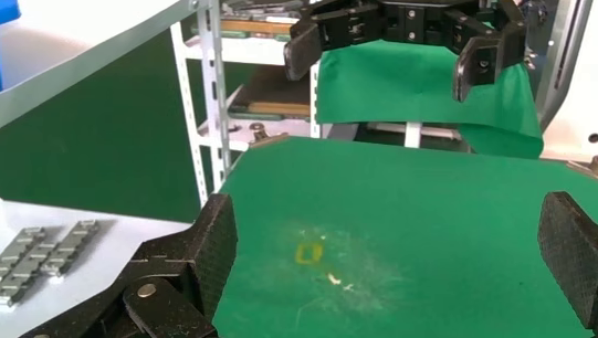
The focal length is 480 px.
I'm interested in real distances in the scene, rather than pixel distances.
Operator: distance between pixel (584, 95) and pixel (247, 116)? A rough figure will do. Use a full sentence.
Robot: Pixel (247, 116) lies at a distance from pixel (584, 95) of about 146 centimeters.
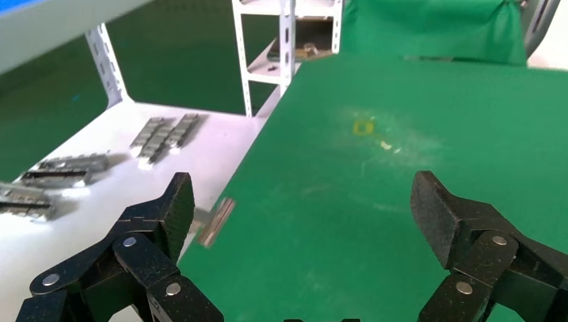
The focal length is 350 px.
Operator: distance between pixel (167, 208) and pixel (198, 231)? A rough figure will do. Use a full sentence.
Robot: Pixel (198, 231) lies at a distance from pixel (167, 208) of about 31 centimeters.
